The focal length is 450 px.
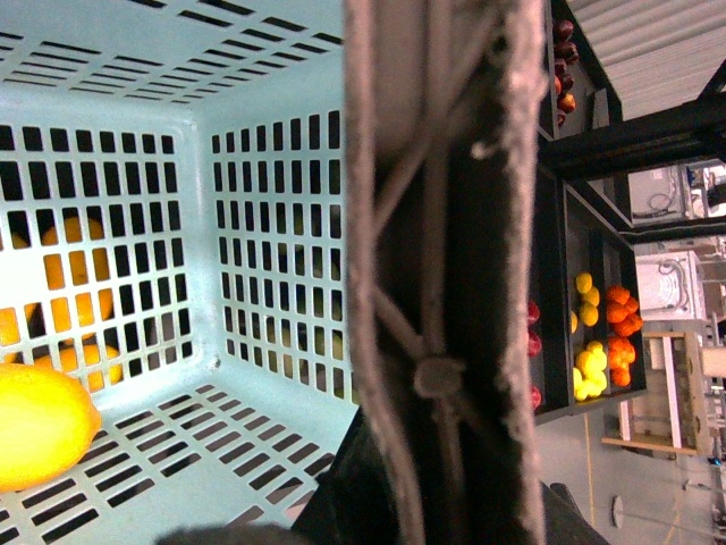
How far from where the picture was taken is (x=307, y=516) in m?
0.057

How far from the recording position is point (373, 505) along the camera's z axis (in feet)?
0.192
